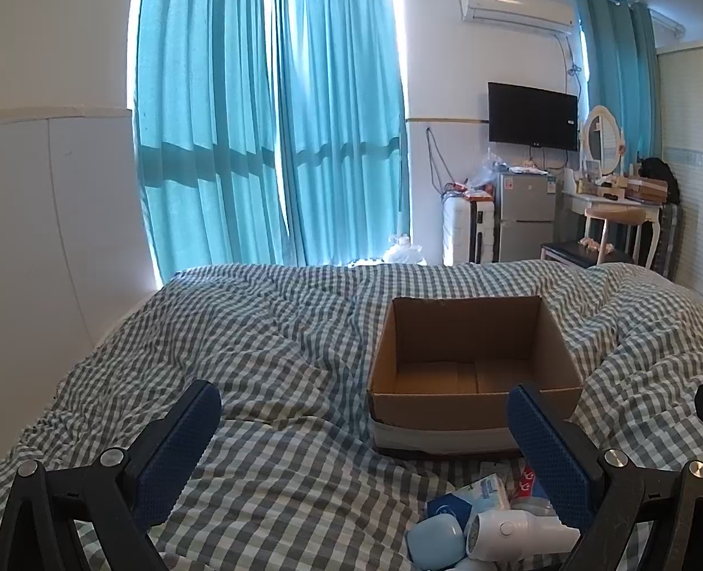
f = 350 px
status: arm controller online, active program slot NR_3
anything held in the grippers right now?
No, nothing held
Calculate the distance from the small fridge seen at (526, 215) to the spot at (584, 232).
about 0.534 metres
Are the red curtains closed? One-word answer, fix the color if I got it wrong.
Teal
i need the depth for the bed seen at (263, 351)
about 0.462 metres
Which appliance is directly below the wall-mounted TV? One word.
Fridge
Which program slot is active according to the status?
The active program slot is NR_3.
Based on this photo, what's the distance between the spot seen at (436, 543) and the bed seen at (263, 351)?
about 0.327 metres
